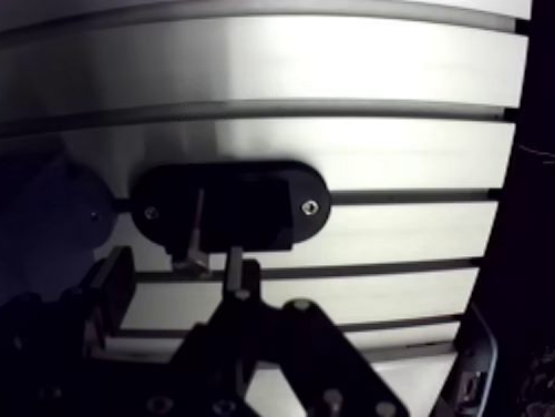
Prompt: What's the distance from my viewpoint to pixel column 144, row 22?
1. 4.7 inches
2. 7.0 inches
3. 15.7 inches
4. 10.5 inches
Response: 2.

Prompt: distance from camera to pixel column 8, row 272?
1. 6.1 inches
2. 3.0 inches
Response: 1.

Prompt: Hey, which is nearer the camera, pixel column 417, row 396 or pixel column 350, row 125?
1. pixel column 417, row 396
2. pixel column 350, row 125
Response: 2.

Prompt: How far back from the lens is pixel column 297, row 175?
1. 8.3 inches
2. 14.3 inches
3. 2.8 inches
4. 4.8 inches
Response: 1.

Prompt: dist pixel column 144, row 22 to pixel column 8, row 272?
1. 7.7 inches
2. 11.8 inches
3. 18.1 inches
4. 5.1 inches
Response: 4.

Prompt: How far into the scene is pixel column 480, row 50, counting from the camera?
1. 14.5 inches
2. 7.5 inches
Response: 2.

